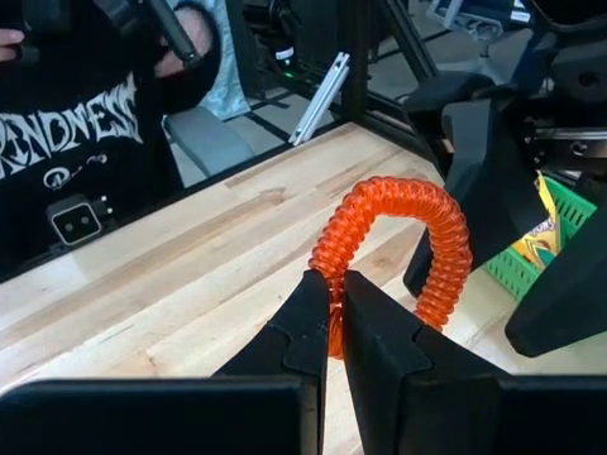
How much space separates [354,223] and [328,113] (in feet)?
1.959

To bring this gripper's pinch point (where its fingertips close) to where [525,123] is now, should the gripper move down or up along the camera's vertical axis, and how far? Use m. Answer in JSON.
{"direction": "up", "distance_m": 0.060}

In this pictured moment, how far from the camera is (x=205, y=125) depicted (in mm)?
797

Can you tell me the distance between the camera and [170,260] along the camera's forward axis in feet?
1.527

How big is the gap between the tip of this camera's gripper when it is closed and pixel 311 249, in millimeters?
351

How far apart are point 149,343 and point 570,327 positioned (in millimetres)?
364

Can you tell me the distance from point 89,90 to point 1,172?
0.153m

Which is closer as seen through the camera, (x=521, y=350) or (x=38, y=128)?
(x=521, y=350)

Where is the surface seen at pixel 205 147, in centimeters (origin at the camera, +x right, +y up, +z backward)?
(-17.6, 14.4, -73.9)

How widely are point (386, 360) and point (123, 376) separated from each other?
0.361 m

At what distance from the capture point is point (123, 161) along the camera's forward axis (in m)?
0.624

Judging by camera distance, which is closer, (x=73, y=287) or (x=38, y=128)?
(x=73, y=287)

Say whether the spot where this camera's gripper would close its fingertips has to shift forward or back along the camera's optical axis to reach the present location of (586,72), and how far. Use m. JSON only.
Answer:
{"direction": "forward", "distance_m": 0.028}

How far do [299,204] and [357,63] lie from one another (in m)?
0.238

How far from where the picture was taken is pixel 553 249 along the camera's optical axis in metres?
0.405

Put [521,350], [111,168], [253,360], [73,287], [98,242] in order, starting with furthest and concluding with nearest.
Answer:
[111,168], [98,242], [73,287], [521,350], [253,360]

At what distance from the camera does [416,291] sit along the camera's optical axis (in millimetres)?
145

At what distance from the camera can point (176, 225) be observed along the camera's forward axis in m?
0.509

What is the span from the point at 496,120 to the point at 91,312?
16.26 inches

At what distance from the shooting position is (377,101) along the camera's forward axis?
2.150 feet

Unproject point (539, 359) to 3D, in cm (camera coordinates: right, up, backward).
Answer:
(19.7, -11.1, -34.3)

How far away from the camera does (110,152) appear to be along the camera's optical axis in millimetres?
603

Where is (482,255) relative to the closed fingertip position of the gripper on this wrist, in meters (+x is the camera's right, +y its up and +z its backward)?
(0.059, 0.007, -0.050)

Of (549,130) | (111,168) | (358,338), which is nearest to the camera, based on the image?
(358,338)

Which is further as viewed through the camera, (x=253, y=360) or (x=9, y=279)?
(x=9, y=279)

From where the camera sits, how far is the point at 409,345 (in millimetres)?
68

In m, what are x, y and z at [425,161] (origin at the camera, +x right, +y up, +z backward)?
(0.168, 0.092, -0.568)
